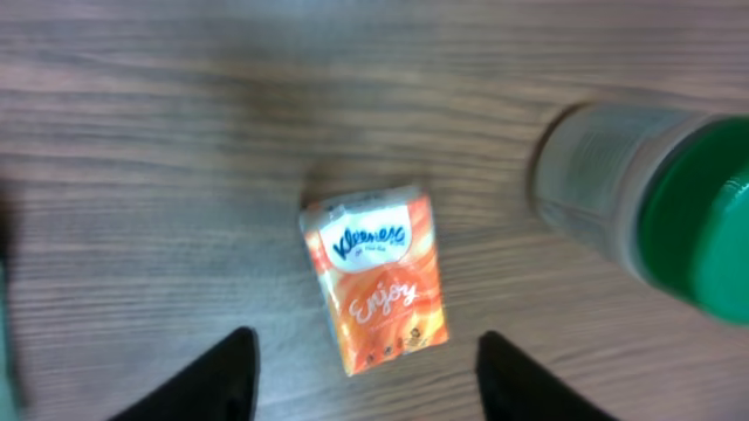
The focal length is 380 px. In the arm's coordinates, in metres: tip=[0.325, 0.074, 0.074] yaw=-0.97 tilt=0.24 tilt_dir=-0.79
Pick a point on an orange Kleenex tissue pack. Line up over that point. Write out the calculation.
Orange Kleenex tissue pack: at (378, 277)
Where the gripper would land: (338, 246)
Error right in the image ≈ 0.016 m
Error up in the image ≈ -0.016 m
Image right, in the arm's axes = (cos(yaw), sin(yaw)) = (cos(-0.97), sin(-0.97)) = (0.565, -0.825)
Image up, in the arm's axes = (-sin(yaw), cos(yaw)) = (0.825, 0.565)
Move = error right * image right + error up * image up = 0.016 * (0.565, -0.825) + (-0.016) * (0.825, 0.565) = (-0.004, -0.022) m
Target = tip + move = (0.325, 0.074) + (-0.004, -0.022) = (0.321, 0.052) m
Distance to move = sqrt((-0.004)^2 + (-0.022)^2) = 0.022 m
Lined up before the move (within 0.02 m)? 0.022 >= 0.02, so no
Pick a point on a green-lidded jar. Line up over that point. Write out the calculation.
Green-lidded jar: at (657, 211)
Where the gripper would land: (338, 246)
Error right in the image ≈ 0.099 m
Error up in the image ≈ 0.022 m
Image right, in the arm's axes = (cos(yaw), sin(yaw)) = (cos(-0.97), sin(-0.97)) = (0.565, -0.825)
Image up, in the arm's axes = (-sin(yaw), cos(yaw)) = (0.825, 0.565)
Move = error right * image right + error up * image up = 0.099 * (0.565, -0.825) + 0.022 * (0.825, 0.565) = (0.074, -0.069) m
Target = tip + move = (0.325, 0.074) + (0.074, -0.069) = (0.399, 0.005) m
Distance to move = sqrt(0.074^2 + (-0.069)^2) = 0.101 m
Lined up before the move (within 0.02 m)? 0.101 >= 0.02, so no
